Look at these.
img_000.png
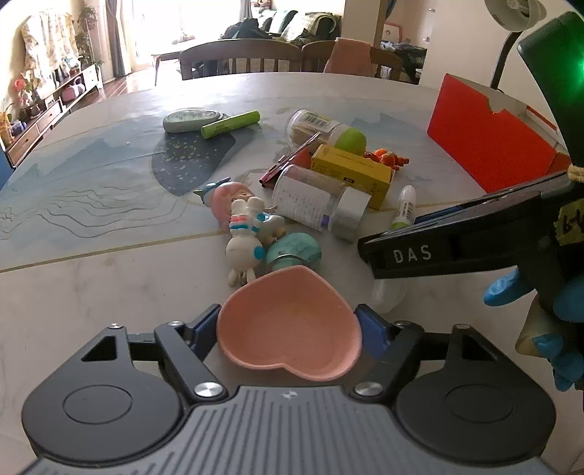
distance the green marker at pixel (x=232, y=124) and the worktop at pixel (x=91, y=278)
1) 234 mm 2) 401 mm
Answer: 1
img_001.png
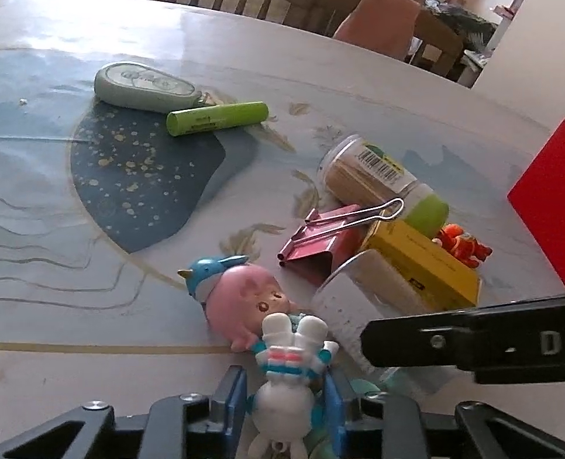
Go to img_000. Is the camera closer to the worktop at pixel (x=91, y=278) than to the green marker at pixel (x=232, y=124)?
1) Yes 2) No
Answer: 1
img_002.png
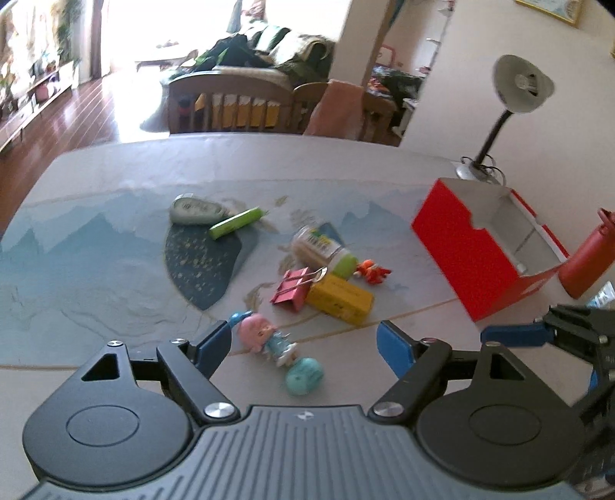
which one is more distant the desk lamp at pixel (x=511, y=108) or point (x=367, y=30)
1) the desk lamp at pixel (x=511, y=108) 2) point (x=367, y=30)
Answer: 2
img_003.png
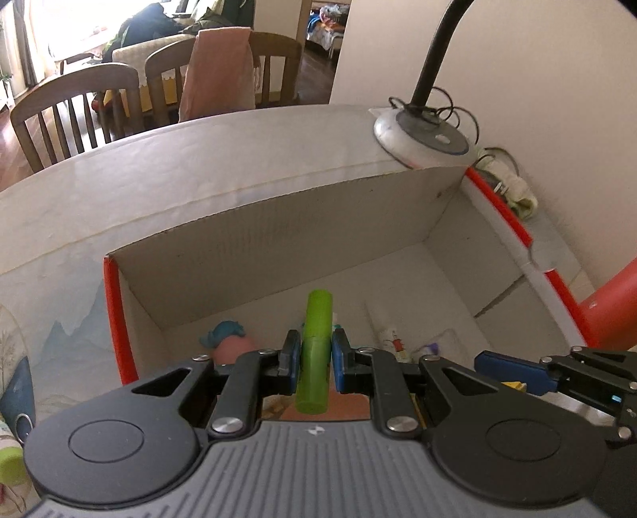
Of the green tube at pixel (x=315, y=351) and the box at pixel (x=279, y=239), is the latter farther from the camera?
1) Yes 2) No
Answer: 1
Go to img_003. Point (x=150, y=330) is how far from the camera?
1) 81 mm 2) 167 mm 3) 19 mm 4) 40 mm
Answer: 2
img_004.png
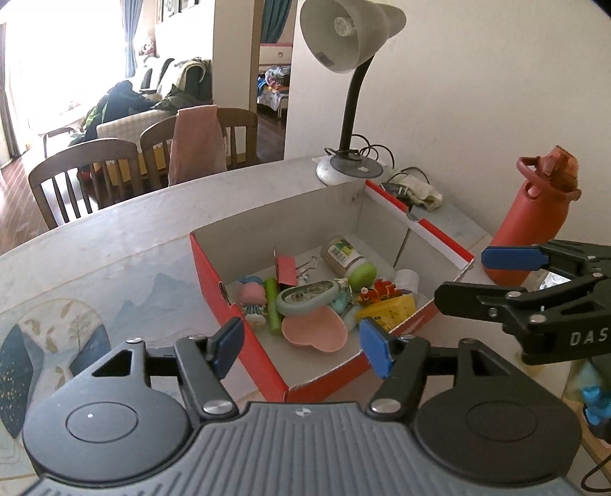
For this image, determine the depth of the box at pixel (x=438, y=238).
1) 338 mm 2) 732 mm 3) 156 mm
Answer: 1
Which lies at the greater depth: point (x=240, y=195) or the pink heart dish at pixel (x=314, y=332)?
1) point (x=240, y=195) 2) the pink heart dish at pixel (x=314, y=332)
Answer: 1
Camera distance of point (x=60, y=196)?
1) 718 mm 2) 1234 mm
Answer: 1
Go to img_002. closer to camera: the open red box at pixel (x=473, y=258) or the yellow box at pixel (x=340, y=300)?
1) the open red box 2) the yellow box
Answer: 2
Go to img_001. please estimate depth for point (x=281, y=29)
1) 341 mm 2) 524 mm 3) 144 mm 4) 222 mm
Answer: 2
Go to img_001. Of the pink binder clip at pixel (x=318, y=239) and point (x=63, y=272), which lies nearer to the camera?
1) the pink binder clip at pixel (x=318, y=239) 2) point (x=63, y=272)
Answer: 2
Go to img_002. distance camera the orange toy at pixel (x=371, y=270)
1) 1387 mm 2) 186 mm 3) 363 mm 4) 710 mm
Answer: 3
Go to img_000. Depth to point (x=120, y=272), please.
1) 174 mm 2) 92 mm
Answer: 1
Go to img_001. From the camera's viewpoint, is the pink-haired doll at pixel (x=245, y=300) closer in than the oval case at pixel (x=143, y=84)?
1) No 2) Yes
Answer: 2
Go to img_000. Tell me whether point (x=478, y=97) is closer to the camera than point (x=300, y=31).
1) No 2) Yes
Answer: 2
